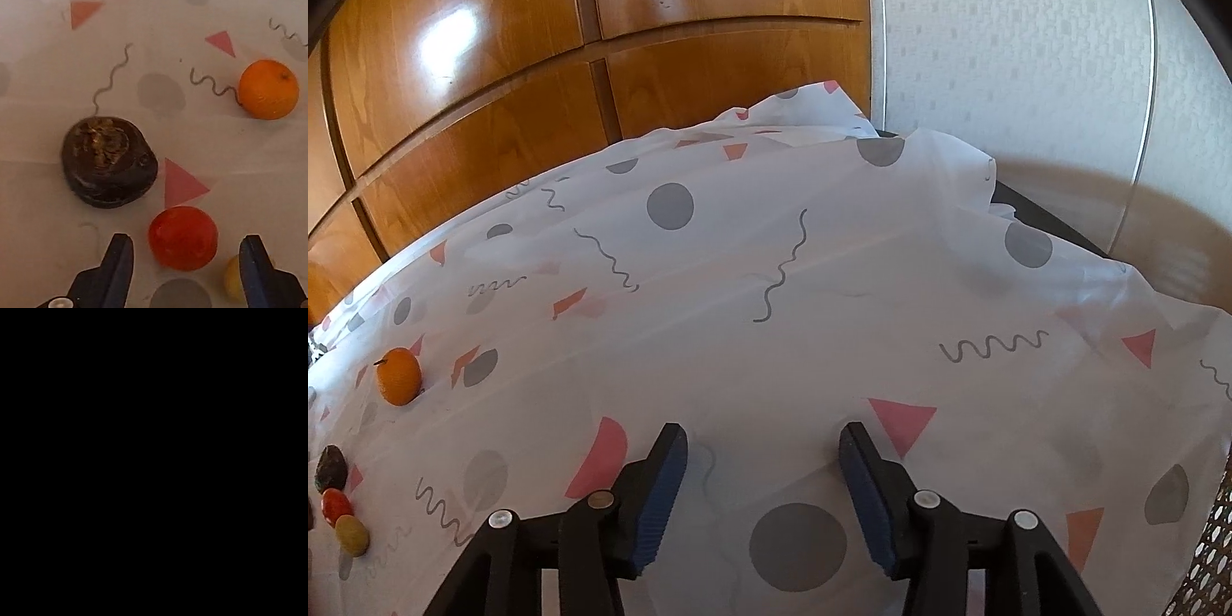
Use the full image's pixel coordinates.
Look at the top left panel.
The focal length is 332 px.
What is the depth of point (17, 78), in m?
0.16
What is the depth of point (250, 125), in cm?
20.4
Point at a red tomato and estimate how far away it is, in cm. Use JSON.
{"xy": [182, 238], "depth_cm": 13.1}
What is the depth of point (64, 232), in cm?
13.3
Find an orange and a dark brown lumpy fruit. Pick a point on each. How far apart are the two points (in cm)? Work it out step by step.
Orange: pixel (267, 89), depth ~ 18.9 cm
Dark brown lumpy fruit: pixel (108, 168), depth ~ 13.3 cm
Difference in the image plane ~ 9.1 cm
Depth difference = 18.9 - 13.3 = 5.6 cm
Straight-line distance = sqrt(difference in the image plane**2 + depth difference**2) = sqrt(9.1**2 + 5.6**2) = 10.7 cm
